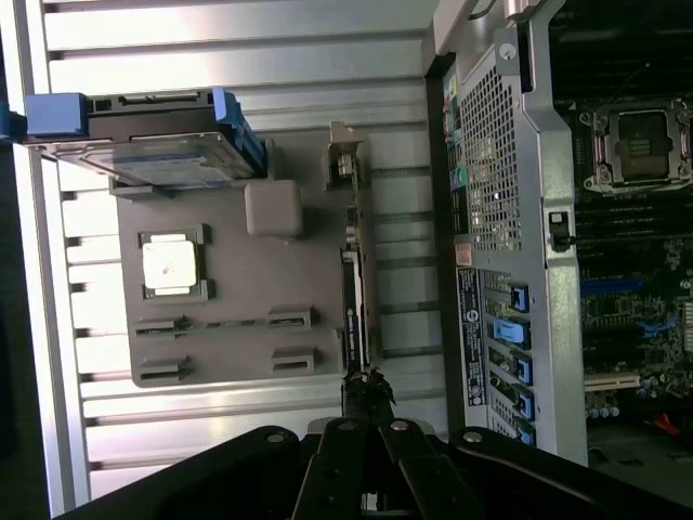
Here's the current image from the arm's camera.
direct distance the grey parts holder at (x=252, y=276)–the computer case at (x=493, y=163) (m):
0.213
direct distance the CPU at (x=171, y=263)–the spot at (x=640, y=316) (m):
0.401
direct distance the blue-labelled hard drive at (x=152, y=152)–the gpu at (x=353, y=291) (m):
0.151
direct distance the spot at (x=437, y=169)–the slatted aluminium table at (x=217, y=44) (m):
0.219
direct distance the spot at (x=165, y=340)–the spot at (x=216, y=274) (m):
0.072
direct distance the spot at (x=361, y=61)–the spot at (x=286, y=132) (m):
0.090
